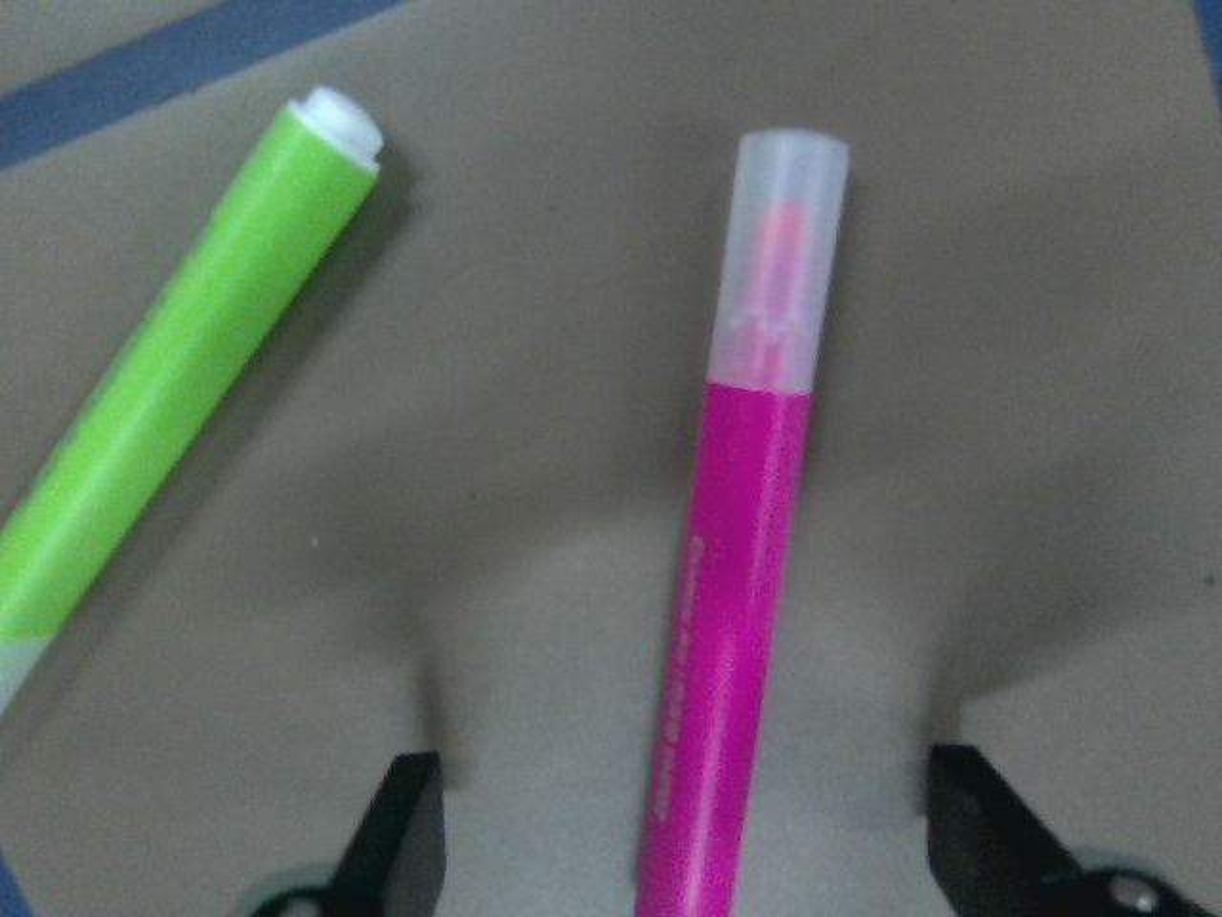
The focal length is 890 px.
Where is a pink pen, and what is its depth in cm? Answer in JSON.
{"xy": [791, 176], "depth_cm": 12.5}
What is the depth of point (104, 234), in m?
0.139
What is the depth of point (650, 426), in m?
0.141
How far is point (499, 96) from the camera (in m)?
0.133
